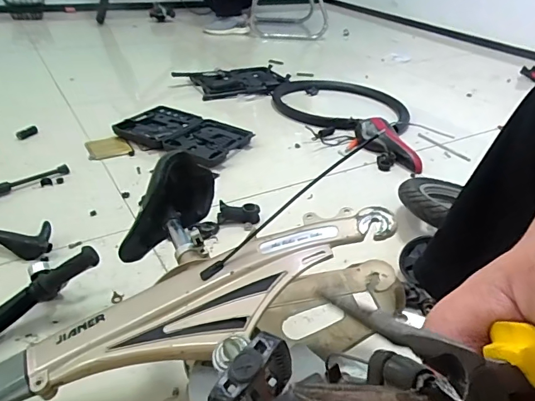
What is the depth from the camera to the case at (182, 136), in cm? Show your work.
Opposite edges: (112, 127), (253, 136)
Physical span across the view ~ 44.4 cm
Apparent span = sqrt((253 - 112)**2 + (136 - 127)**2) = 141 px
Focal length ~ 430 px
Distance from the camera = focal length * physical span / apparent span = 430 * 44.4 / 141 = 135.4 cm
